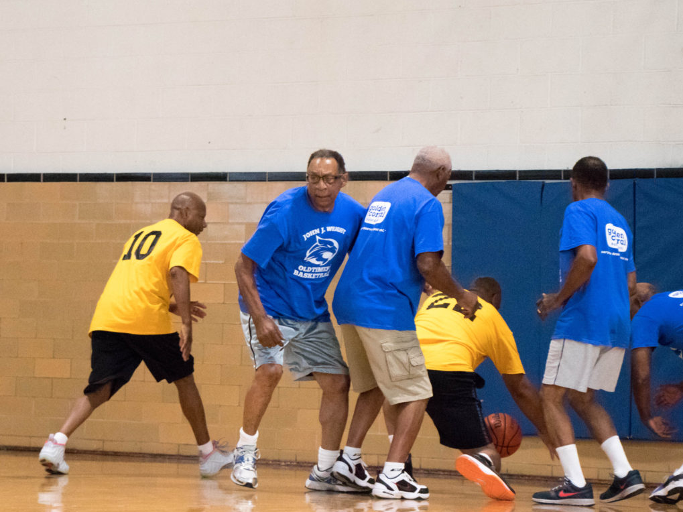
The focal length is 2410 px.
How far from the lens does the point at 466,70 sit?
16983mm

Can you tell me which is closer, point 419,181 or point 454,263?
point 419,181

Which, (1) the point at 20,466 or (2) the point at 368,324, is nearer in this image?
(2) the point at 368,324

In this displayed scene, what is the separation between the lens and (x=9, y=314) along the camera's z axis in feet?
61.6

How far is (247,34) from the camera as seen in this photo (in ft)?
59.3

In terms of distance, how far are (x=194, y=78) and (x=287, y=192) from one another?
6.03 metres

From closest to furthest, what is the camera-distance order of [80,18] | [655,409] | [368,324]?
[368,324], [655,409], [80,18]

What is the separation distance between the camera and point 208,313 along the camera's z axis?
1774 cm

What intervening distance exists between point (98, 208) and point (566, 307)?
21.8 feet

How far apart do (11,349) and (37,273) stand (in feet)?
2.07

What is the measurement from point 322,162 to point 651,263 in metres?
4.11

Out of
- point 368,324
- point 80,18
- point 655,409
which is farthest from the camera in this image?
point 80,18

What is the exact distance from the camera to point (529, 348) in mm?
16193

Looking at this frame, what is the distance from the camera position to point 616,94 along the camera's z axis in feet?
53.3

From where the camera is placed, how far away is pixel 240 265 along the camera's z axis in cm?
1241

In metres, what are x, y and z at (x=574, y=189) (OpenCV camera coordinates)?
(1.25, -0.35, 12.86)

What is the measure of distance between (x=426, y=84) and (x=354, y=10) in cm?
87

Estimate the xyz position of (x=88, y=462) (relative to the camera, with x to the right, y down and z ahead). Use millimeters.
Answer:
(-1745, 1428, 16586)

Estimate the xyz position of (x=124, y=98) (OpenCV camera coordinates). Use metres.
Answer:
(-1.69, -1.22, 18.65)

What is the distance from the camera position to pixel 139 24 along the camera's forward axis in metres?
18.7

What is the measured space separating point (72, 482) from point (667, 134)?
507 cm

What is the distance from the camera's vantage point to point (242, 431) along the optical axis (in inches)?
495

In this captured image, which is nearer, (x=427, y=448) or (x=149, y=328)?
(x=149, y=328)
